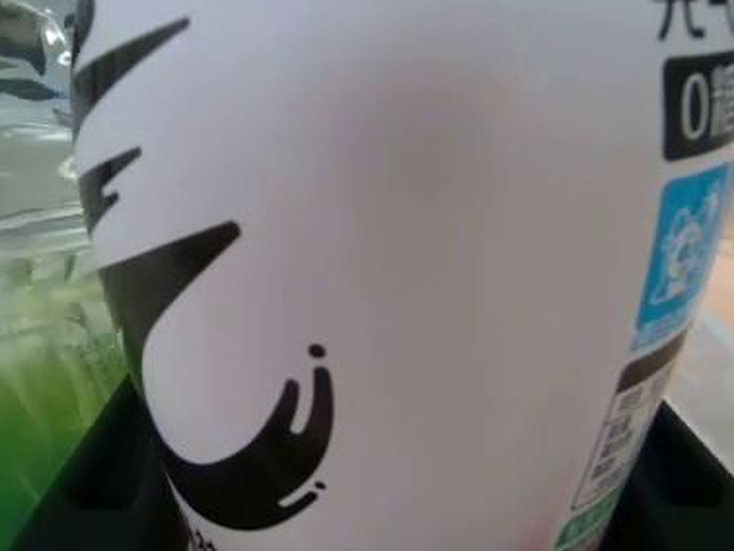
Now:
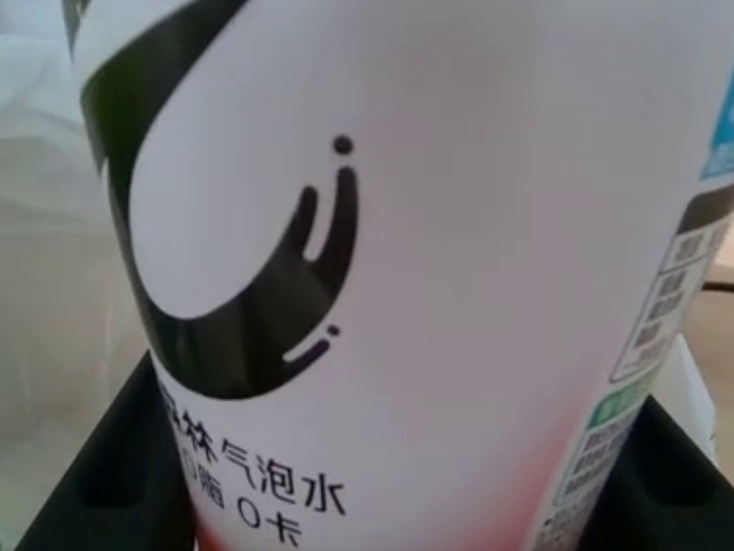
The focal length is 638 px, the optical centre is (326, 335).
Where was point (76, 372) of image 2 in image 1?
hidden
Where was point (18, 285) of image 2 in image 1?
hidden
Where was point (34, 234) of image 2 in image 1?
hidden
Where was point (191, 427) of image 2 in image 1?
on the gripper
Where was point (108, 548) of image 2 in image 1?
on the gripper
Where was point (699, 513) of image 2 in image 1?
on the gripper
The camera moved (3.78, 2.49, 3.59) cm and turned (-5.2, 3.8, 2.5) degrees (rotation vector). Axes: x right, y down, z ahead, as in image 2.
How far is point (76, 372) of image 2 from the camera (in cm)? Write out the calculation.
In image 1: hidden, so can't triangulate
Depth by eye ≈ 19.5 cm
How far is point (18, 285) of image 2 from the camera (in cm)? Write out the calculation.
In image 1: hidden, so can't triangulate
Depth by eye ≈ 16.9 cm
